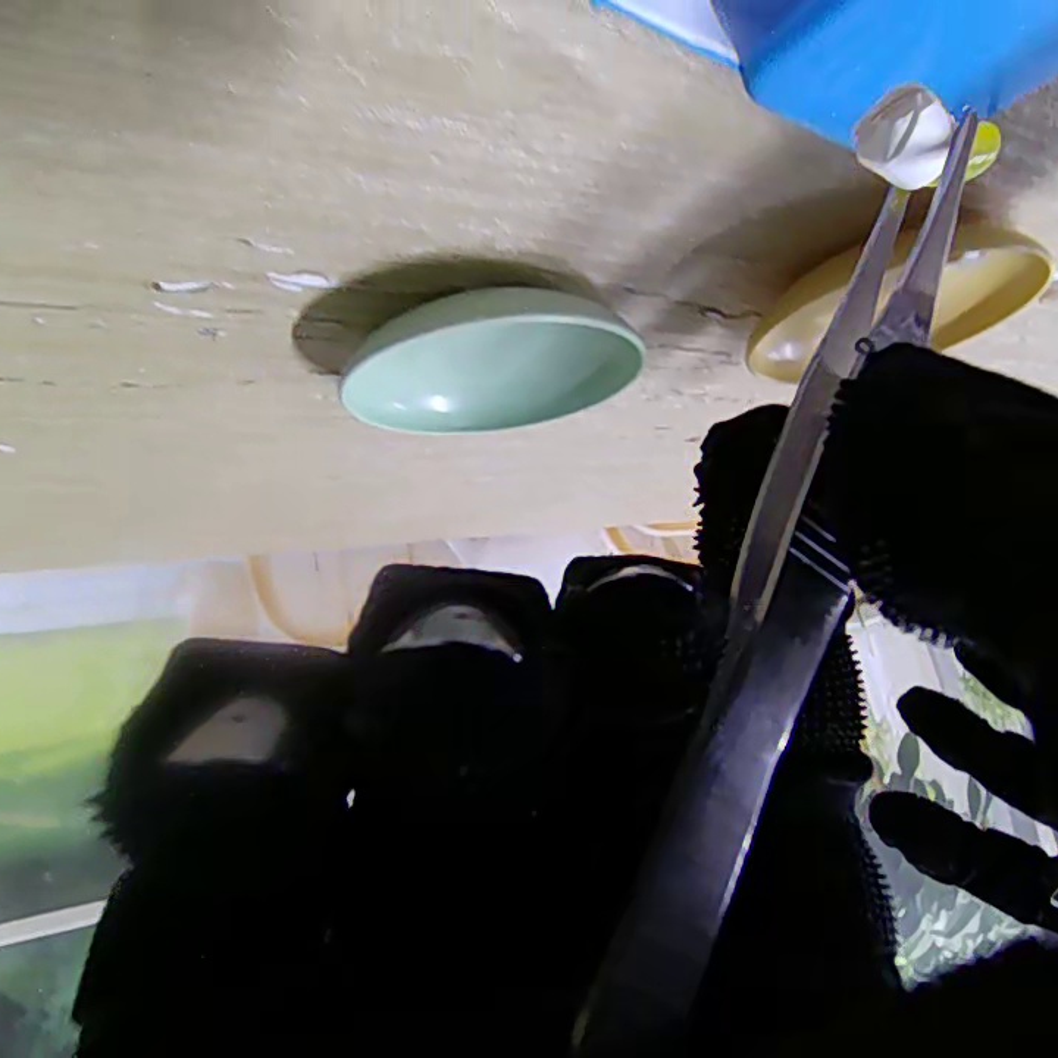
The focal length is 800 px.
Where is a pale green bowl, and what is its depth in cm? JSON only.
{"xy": [501, 357], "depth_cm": 27.8}
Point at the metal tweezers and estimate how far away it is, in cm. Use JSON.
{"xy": [789, 578], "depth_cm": 8.7}
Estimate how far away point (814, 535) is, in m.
0.088
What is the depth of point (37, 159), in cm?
15.7
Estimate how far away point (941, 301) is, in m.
0.293
